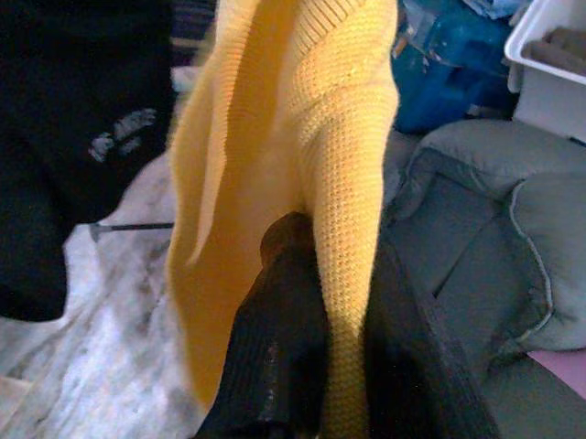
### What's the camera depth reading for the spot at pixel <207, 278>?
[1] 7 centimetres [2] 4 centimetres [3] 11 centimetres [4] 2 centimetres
[3] 11 centimetres

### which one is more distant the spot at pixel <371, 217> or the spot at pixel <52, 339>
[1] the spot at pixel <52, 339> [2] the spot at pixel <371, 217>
[1] the spot at pixel <52, 339>

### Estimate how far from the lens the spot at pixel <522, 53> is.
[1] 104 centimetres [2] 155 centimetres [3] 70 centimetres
[3] 70 centimetres

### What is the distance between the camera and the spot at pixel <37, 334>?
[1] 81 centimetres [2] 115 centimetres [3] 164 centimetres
[1] 81 centimetres

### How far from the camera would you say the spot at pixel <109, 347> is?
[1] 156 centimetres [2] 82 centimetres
[2] 82 centimetres

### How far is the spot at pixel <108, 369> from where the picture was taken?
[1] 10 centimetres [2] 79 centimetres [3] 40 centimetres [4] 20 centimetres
[2] 79 centimetres

